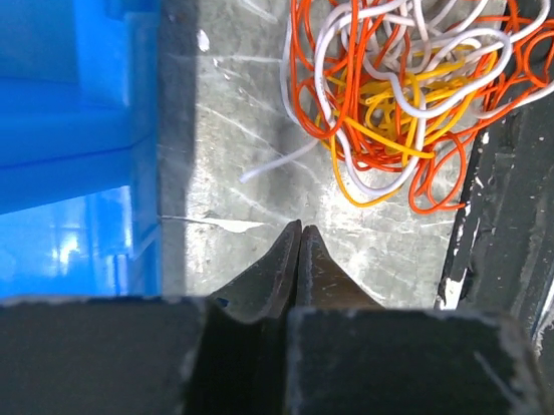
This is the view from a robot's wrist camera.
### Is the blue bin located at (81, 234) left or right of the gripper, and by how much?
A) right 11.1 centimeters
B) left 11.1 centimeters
B

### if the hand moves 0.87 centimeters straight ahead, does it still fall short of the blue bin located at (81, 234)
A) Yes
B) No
A

